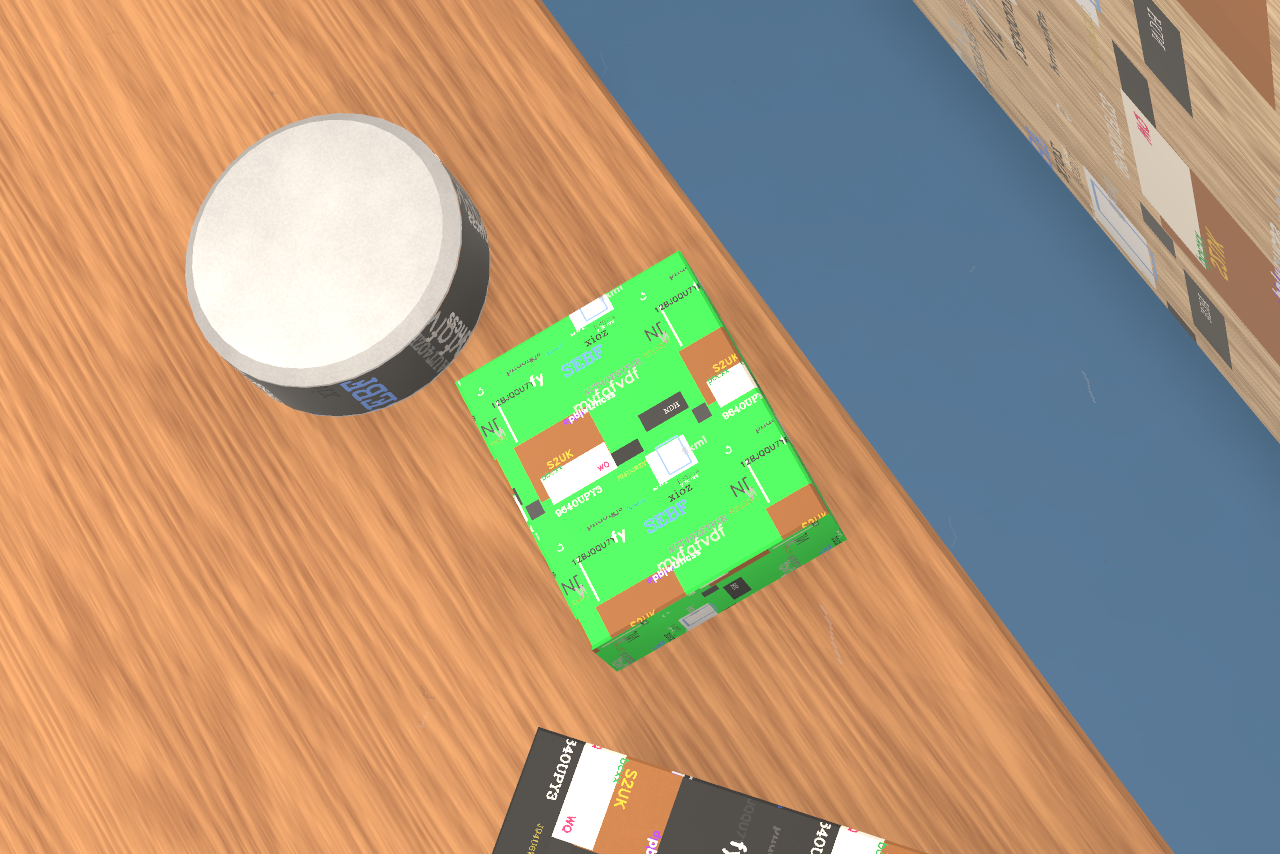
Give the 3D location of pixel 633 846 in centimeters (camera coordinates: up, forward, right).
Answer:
(-10.4, 64.0, -0.2)

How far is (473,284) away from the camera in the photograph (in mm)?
746

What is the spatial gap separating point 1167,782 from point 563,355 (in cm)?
73.2

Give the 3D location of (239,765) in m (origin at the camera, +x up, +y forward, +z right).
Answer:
(-0.096, 0.735, -0.114)

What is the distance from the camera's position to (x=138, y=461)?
775mm

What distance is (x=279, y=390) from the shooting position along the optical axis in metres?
0.742

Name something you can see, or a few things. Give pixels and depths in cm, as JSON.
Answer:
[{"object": "box", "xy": [648, 463], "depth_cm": 70.2}]

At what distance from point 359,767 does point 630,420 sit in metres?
0.125

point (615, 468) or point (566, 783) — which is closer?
point (566, 783)

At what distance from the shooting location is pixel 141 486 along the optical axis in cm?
77.2

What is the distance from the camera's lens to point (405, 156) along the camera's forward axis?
74.3cm

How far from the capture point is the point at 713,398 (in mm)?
703

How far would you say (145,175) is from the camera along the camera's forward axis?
0.807 meters

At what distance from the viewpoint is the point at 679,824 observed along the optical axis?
639 millimetres

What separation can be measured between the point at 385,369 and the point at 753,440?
111mm

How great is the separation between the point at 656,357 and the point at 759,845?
14.7 cm

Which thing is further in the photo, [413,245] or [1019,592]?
[1019,592]

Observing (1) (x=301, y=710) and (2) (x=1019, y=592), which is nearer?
(1) (x=301, y=710)
